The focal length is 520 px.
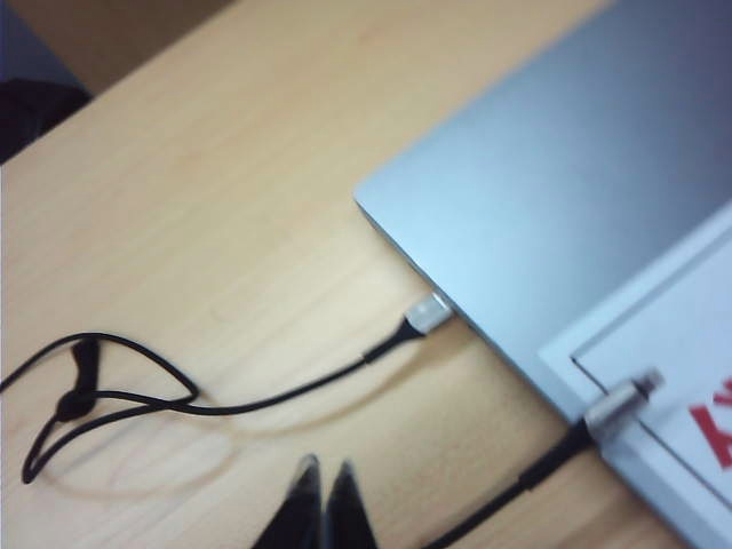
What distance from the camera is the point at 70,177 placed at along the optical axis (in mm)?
449

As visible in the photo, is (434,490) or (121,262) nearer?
(434,490)

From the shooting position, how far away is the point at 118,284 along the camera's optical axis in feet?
1.09

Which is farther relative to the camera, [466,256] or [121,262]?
[121,262]

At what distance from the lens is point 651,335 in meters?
0.17

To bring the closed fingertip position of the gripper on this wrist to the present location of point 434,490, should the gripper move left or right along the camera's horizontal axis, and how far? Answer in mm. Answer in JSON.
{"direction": "right", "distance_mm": 30}

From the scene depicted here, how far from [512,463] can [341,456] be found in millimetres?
67

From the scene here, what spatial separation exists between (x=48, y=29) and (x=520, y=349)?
1712 mm

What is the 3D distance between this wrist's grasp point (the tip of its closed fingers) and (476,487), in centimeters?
10.3

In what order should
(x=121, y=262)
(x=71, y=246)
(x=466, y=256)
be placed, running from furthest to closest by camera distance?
(x=71, y=246) → (x=121, y=262) → (x=466, y=256)

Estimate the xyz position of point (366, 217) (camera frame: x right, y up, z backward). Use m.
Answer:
(-0.005, 0.029, -0.257)

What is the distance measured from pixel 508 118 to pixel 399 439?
0.519 feet

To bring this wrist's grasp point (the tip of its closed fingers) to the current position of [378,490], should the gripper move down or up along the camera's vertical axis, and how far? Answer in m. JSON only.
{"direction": "down", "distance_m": 0.042}

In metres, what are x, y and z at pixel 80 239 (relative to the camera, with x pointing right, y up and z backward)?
(-0.216, 0.027, -0.383)

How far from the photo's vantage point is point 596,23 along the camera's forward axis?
269 millimetres

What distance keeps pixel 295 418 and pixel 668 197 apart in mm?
173

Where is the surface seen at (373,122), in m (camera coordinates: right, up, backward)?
(-0.001, 0.097, -0.328)

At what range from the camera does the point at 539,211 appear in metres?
0.21

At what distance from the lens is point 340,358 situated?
0.767 feet

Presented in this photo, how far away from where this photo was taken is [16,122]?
1562 mm

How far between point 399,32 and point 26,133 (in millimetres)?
1525

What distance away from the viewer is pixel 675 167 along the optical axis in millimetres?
201

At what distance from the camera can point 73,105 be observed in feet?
5.20

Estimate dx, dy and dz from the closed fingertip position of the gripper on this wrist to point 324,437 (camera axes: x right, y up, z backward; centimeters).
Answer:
(-1.2, -2.9, -12.0)

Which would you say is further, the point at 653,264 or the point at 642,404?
the point at 653,264

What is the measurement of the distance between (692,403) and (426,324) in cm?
9.4

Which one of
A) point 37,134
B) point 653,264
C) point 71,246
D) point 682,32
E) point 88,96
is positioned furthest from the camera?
point 88,96
